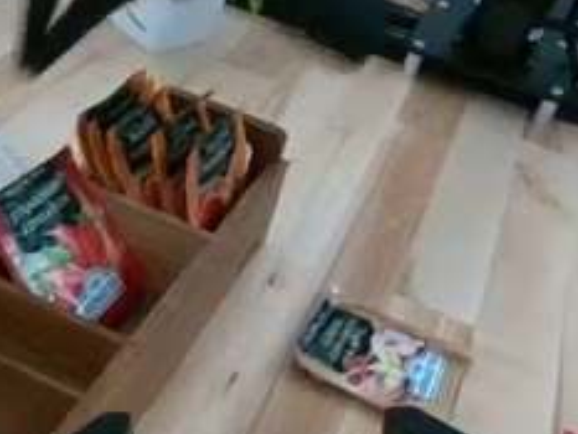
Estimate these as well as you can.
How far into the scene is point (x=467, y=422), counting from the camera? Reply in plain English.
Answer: Estimated at 365 mm.
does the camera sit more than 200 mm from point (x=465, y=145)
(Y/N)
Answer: Y
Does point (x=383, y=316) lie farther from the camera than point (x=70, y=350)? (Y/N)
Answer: Y
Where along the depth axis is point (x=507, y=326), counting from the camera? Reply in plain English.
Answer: Roughly 434 mm.
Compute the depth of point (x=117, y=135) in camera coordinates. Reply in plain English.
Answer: Around 360 mm.
